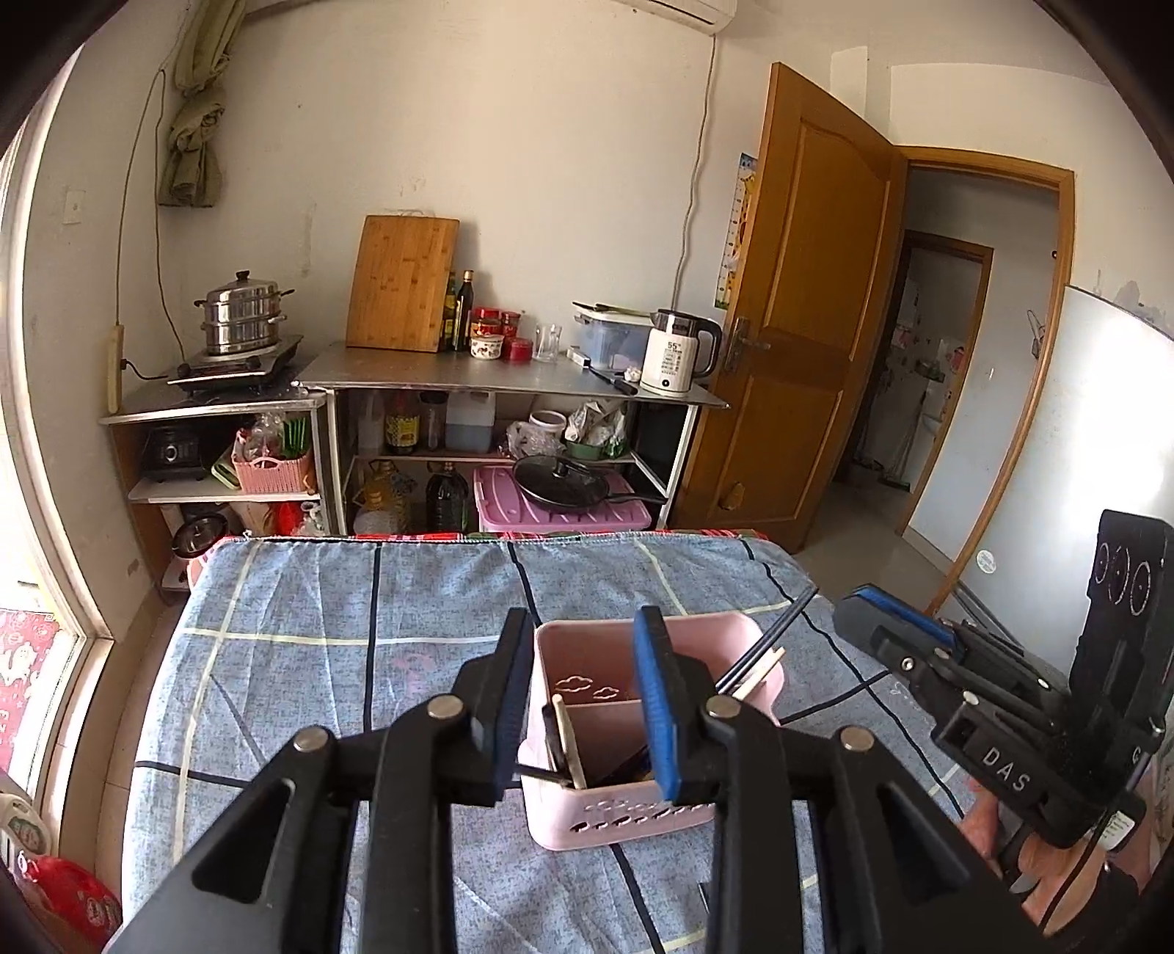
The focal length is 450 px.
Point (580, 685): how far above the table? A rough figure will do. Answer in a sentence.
Relative to the table, the height of point (580, 685) is 86 mm.
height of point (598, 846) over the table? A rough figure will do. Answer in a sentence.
Measured up from the table, point (598, 846) is at 0 mm.
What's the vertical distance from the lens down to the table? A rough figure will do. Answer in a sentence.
The camera is 323 mm above the table.
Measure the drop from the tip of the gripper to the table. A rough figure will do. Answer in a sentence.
The fingertips are 229 mm off the table.
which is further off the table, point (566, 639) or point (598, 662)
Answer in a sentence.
The one that's higher is point (566, 639).
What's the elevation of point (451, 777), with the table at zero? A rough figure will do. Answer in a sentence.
Relative to the table, the height of point (451, 777) is 248 mm.
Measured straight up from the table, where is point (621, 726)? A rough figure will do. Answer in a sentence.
Point (621, 726) is 98 mm above the table.
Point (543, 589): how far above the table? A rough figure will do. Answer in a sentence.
Relative to the table, the height of point (543, 589) is 0 mm.
